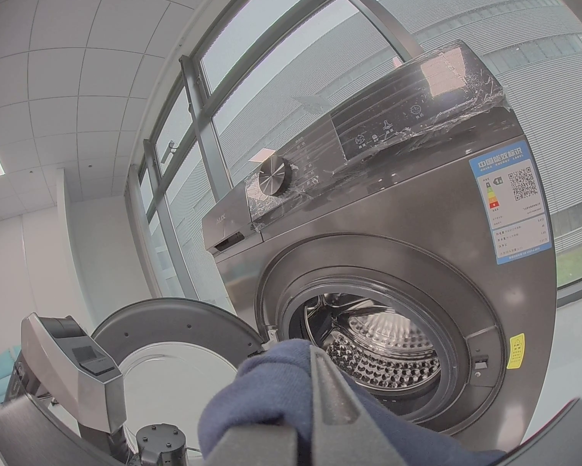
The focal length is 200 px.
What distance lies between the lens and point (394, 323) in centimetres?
51.4

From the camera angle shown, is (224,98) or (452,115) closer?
(452,115)

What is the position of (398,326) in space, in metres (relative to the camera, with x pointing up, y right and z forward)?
(-0.278, 0.319, 0.506)

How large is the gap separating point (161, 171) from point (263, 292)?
275.4 centimetres

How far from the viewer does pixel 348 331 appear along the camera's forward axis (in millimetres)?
600

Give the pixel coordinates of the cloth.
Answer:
(268, 386)

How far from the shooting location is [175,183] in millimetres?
2175

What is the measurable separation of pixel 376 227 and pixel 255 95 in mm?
1517

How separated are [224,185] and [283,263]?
1.340 m

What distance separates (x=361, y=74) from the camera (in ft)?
2.832

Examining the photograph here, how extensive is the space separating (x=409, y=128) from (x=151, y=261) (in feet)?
10.642

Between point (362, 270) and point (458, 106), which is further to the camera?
point (362, 270)

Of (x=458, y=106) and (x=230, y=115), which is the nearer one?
(x=458, y=106)

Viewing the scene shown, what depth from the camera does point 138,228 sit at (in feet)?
8.602

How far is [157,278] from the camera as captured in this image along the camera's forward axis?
251.9cm

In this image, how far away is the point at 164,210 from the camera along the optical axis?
2384 millimetres

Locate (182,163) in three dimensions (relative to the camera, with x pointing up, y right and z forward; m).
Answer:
(0.771, -1.197, 1.988)

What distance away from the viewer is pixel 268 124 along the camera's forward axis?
4.183ft
